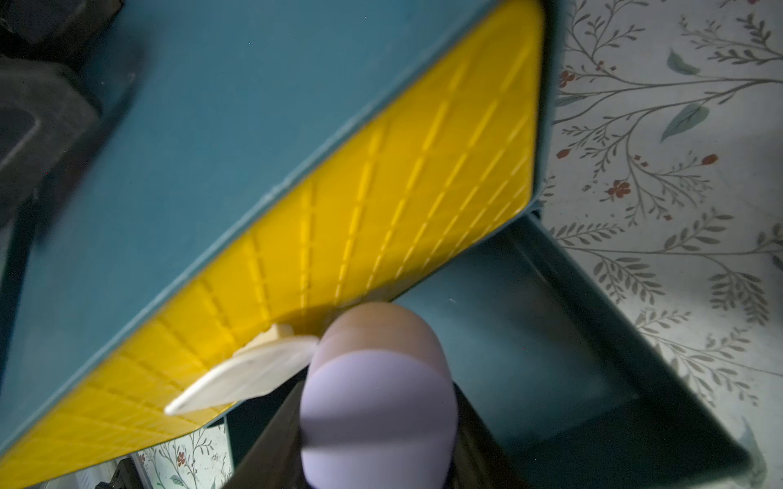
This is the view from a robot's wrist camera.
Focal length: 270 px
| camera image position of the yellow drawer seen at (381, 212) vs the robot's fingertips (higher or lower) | higher |
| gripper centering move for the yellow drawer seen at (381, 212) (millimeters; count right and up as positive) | (0, 68) |
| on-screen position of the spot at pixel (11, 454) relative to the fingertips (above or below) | below |
